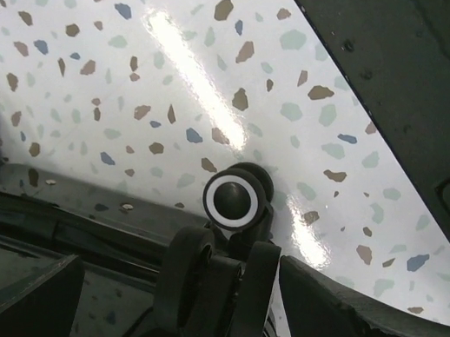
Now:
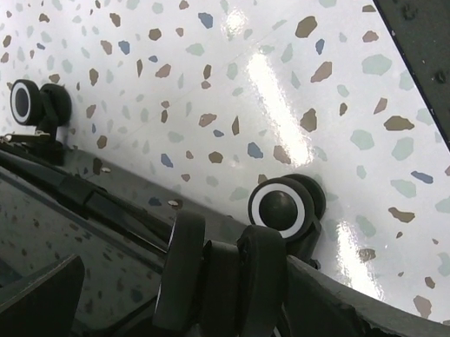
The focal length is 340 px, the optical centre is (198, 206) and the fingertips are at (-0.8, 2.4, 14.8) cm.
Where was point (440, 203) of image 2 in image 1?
[366, 160]
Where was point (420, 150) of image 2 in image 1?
[342, 114]
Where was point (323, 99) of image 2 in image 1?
[250, 78]
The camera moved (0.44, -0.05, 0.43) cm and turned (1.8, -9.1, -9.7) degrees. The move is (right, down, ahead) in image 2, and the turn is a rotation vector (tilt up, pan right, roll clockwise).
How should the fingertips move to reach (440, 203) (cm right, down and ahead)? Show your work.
Match in image 1: (366, 160)
Lens distortion: small
Without the rotation = (366, 160) rotated by (-1.8, 9.1, 9.7) degrees = (444, 203)
Disparity in x = 444 - 440 = 4 px, too small to triangulate
Estimated depth ~ 26.3 cm
Right of the camera ~ 19.0 cm
Down from the camera ~ -0.3 cm
From the fingertips = (right, down, depth) - fingertips = (19.0, -0.3, 26.3) - (-0.8, 2.4, 14.8) = (19.8, -2.7, 11.5) cm
Between the fingers? no
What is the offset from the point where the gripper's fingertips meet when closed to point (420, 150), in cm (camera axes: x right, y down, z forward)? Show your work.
Match in image 1: (342, 114)
Lens distortion: small
Without the rotation = (342, 114) rotated by (-1.8, 9.1, 9.7) degrees = (424, 150)
Disparity in x = 424 - 420 = 4 px, too small to triangulate
Estimated depth ~ 26.3 cm
Right of the camera ~ 17.4 cm
Down from the camera ~ -4.4 cm
From the fingertips = (right, down, depth) - fingertips = (17.4, -4.4, 26.3) - (-0.8, 2.4, 14.8) = (18.2, -6.8, 11.5) cm
Between the fingers? no
